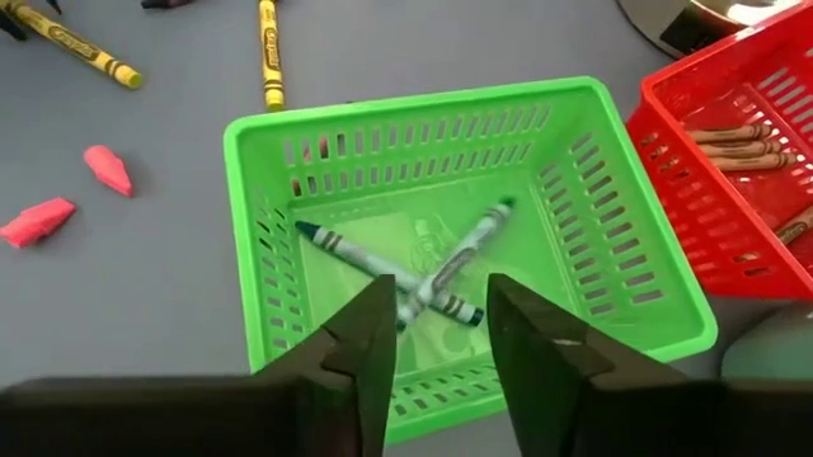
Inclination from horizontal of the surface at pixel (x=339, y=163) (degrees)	80
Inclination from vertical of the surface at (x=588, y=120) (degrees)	9
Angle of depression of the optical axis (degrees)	69
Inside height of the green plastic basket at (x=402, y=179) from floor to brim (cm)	5.5
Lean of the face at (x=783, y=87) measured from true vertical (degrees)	12
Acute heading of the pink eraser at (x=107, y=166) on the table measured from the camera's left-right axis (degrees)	42
